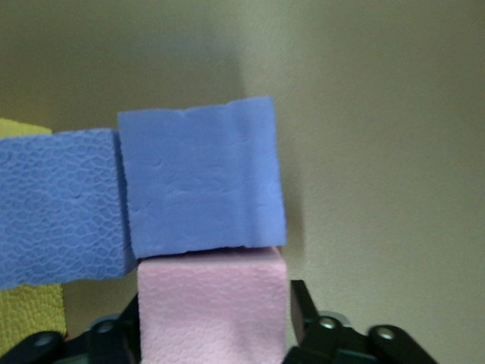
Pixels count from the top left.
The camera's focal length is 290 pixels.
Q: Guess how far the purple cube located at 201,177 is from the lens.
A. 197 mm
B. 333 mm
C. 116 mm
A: C. 116 mm
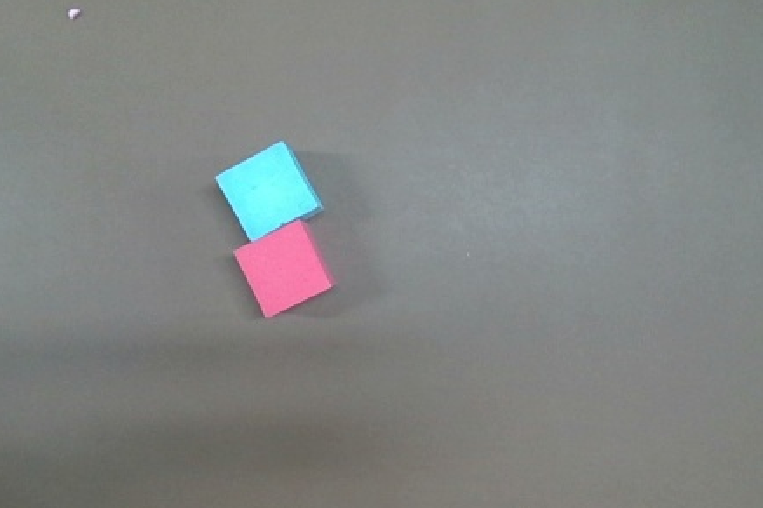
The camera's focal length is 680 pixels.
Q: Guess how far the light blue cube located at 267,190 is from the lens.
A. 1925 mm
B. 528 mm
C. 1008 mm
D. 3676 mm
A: B. 528 mm
